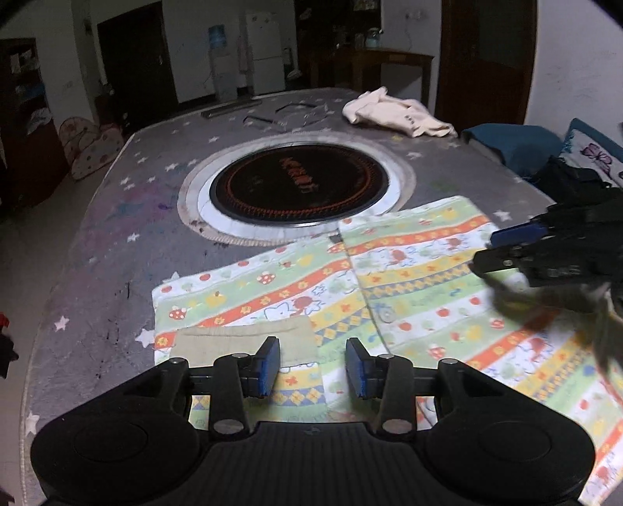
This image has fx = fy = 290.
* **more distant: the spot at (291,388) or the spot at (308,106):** spot at (308,106)
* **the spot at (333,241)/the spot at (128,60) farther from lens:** spot at (128,60)
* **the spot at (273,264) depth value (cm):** 24
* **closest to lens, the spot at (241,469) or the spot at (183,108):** spot at (241,469)
